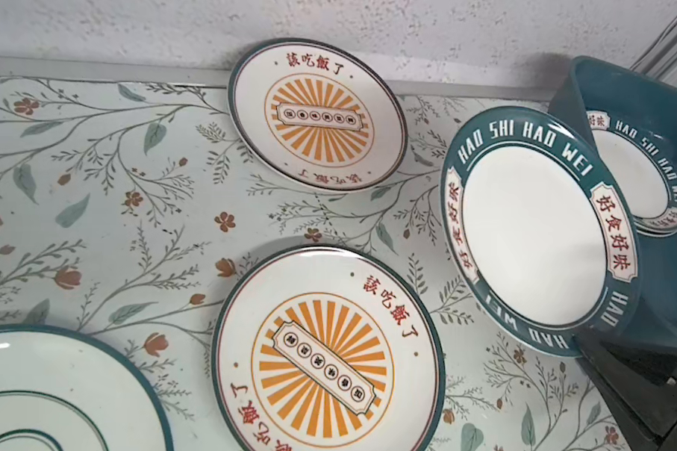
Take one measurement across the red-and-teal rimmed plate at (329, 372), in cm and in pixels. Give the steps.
Physical size: about 17.8 cm
Opposite edges: (212, 371), (443, 371)
Apparent size = 443 - 212 = 231 px
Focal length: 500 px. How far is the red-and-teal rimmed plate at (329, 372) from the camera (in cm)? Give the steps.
Depth = focal length * physical size / apparent size = 500 * 17.8 / 231 = 38.5 cm
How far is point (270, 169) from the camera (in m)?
0.456
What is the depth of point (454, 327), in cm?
45.1
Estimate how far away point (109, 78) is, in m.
0.443
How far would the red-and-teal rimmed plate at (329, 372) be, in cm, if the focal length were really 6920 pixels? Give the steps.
Depth = focal length * physical size / apparent size = 6920 * 17.8 / 231 = 533.2 cm
